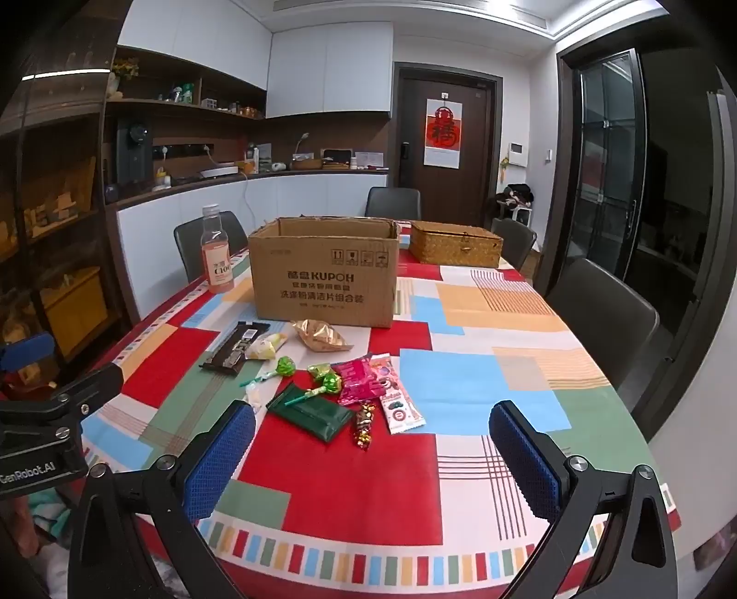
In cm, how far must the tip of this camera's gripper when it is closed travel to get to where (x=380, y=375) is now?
22.6

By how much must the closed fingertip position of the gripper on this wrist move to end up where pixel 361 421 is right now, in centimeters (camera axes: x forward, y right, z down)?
(14.8, -1.2, 7.0)

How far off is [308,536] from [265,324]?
13.42 inches

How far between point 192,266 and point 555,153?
237.2 centimetres

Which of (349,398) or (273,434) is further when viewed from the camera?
(349,398)

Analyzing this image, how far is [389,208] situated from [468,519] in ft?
6.32

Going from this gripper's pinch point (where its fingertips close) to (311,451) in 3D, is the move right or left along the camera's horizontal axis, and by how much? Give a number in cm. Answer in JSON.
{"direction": "left", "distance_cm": 6.3}

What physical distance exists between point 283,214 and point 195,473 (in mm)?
2431

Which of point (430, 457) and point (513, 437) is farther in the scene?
point (430, 457)

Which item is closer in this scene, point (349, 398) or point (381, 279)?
point (349, 398)

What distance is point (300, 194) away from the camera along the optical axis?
83.51 inches

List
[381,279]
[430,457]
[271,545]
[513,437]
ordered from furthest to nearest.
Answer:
1. [381,279]
2. [430,457]
3. [271,545]
4. [513,437]

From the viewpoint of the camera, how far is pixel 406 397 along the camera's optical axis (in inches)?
12.66

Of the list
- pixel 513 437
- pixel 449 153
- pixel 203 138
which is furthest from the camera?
pixel 449 153

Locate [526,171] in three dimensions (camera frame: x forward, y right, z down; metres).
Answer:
(2.078, 1.412, -1.338)

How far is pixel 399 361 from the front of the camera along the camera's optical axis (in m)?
0.40

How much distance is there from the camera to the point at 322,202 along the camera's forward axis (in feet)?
7.04

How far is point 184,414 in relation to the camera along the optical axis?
27.7 cm

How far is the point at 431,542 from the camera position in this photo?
6.97 inches

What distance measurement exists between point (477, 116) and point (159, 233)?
268.7cm

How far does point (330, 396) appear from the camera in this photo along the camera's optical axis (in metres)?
0.33

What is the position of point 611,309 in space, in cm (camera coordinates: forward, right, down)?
(49.6, 56.4, -1.9)

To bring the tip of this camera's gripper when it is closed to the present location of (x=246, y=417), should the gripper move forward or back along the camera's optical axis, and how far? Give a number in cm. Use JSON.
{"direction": "back", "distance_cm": 3.0}

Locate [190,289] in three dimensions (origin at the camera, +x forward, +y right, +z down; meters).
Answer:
(0.586, -0.442, -0.069)

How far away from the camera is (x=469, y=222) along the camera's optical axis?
2.58 meters

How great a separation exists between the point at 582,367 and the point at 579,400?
0.305 ft

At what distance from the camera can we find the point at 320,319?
18.40 inches
